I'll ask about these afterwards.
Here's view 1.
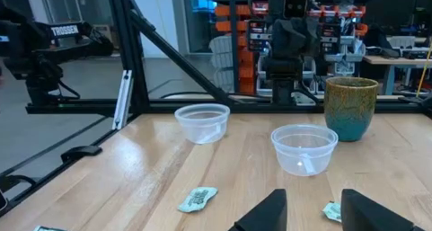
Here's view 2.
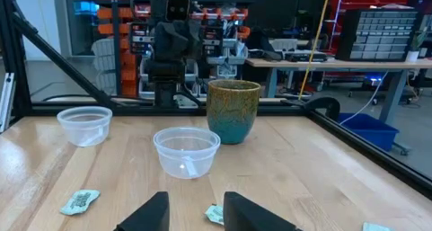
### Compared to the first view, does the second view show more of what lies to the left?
no

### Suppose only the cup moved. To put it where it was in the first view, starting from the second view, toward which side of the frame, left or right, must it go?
right

